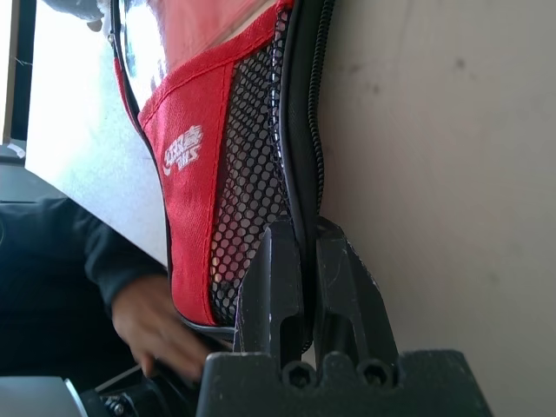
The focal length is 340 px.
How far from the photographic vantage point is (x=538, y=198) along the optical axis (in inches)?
3.24

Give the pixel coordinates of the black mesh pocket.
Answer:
[248,182]

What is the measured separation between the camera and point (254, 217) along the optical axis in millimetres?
124

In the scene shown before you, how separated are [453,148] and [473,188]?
0.013 metres

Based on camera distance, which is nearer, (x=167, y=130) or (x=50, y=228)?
(x=167, y=130)

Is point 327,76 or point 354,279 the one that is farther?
point 327,76

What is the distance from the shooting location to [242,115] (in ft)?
0.427

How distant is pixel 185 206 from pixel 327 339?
0.091m

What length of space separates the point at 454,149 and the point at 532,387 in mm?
63

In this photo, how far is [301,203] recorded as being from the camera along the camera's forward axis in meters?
0.102

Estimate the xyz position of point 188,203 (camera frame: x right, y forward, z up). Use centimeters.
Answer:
(-3.7, 14.8, 0.2)

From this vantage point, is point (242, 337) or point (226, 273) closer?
point (242, 337)

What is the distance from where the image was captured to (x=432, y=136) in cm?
10.1

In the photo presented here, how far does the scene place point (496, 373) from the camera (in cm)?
8.8

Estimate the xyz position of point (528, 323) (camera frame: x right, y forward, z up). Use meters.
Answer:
(0.063, 0.083, -0.028)

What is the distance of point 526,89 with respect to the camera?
0.085 m

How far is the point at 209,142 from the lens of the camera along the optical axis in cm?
13.9

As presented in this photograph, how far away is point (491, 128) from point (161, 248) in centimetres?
20.2
